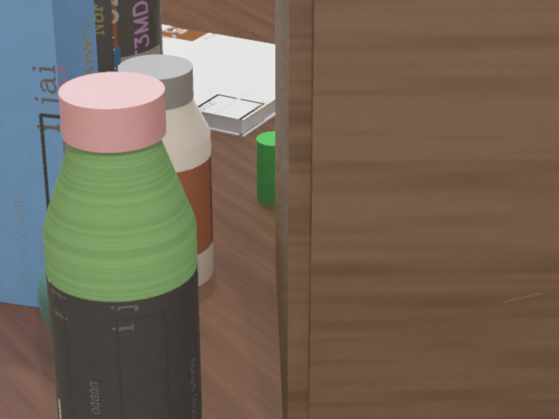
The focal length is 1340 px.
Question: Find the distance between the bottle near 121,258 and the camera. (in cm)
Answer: about 38 cm

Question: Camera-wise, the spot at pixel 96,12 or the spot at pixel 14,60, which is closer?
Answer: the spot at pixel 14,60

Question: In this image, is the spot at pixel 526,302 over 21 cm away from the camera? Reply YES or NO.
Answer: YES

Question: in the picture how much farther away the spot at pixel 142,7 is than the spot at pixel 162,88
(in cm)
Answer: about 25 cm

